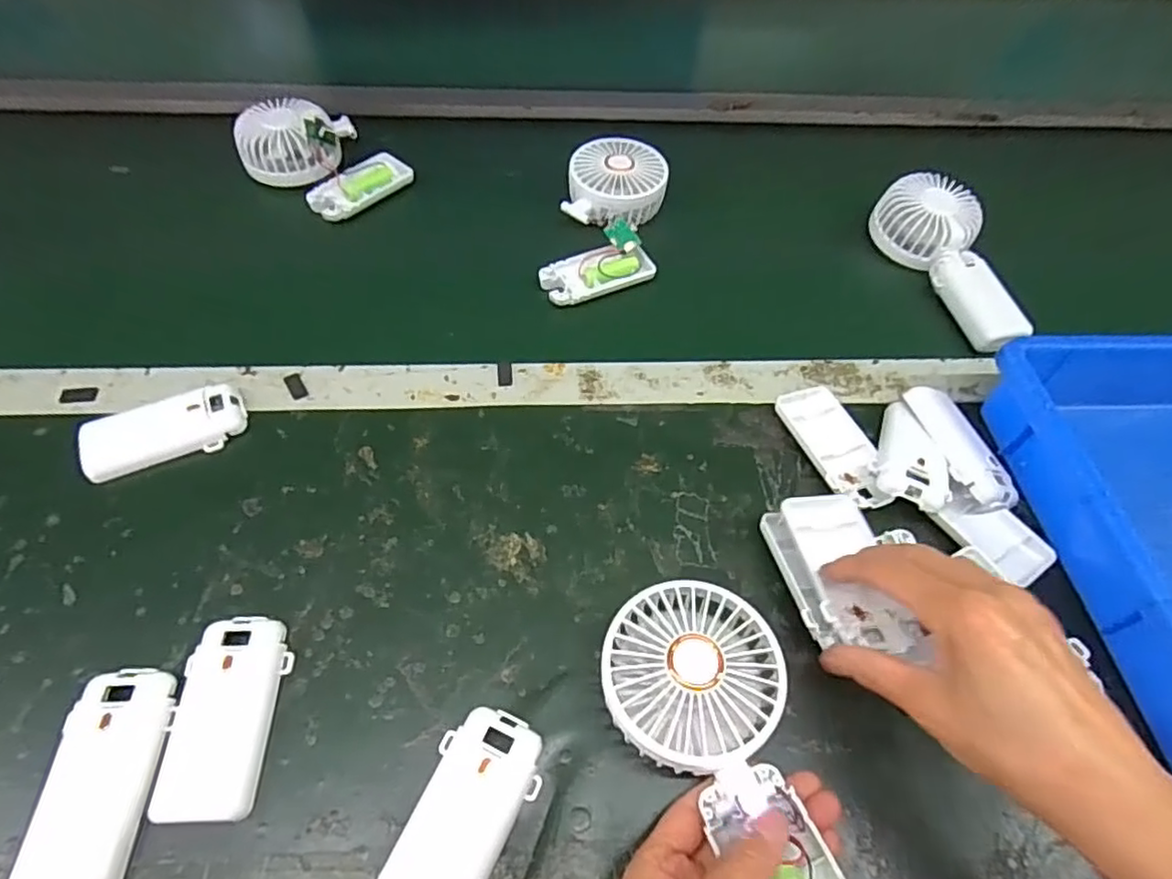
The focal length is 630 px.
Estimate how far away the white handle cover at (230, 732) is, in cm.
31.3
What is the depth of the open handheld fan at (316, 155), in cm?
57.6
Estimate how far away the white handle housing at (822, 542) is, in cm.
34.5
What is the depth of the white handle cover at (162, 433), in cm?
40.9
